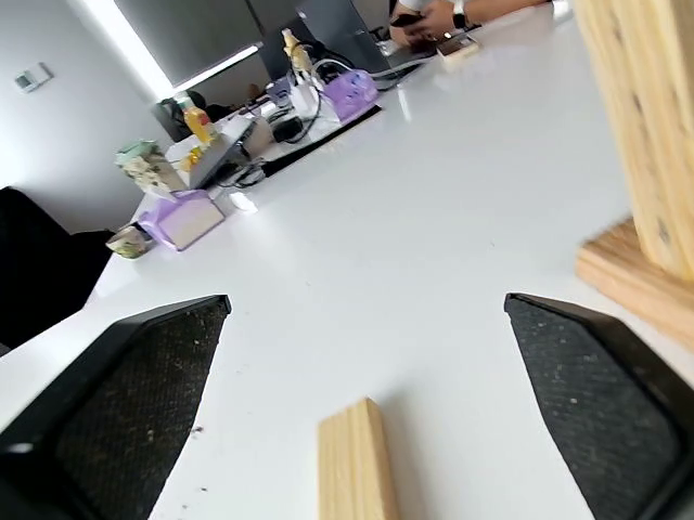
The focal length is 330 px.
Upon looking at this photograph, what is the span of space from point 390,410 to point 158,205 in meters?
0.532

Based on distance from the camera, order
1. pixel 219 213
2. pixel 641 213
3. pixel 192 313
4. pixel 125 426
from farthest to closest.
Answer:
pixel 219 213 > pixel 641 213 > pixel 192 313 > pixel 125 426

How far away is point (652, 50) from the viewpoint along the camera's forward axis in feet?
0.361

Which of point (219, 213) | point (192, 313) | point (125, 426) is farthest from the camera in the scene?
point (219, 213)

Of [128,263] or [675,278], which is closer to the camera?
[675,278]

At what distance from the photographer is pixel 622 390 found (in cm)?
5.5

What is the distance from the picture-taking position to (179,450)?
73 mm

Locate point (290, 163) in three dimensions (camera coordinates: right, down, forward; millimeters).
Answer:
(-132, -237, 655)

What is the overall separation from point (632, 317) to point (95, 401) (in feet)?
0.743

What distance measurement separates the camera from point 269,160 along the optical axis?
0.707 meters

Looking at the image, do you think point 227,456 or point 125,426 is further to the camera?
point 227,456

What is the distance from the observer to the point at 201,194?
548 mm

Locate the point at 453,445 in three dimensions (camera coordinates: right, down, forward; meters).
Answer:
(0.049, 0.083, 0.167)

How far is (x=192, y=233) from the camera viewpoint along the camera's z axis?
533 mm

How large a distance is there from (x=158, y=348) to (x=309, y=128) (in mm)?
784

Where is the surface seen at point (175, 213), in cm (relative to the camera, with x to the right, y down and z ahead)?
(-28.8, -10.7, 52.2)

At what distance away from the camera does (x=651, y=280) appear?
16.4 cm

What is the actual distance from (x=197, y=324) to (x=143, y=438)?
0.028 metres

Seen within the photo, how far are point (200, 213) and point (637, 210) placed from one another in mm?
551

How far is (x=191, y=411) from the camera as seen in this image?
0.255ft

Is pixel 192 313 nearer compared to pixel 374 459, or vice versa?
pixel 192 313

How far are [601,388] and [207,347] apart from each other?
8.8 centimetres

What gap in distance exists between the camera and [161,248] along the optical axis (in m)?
0.577
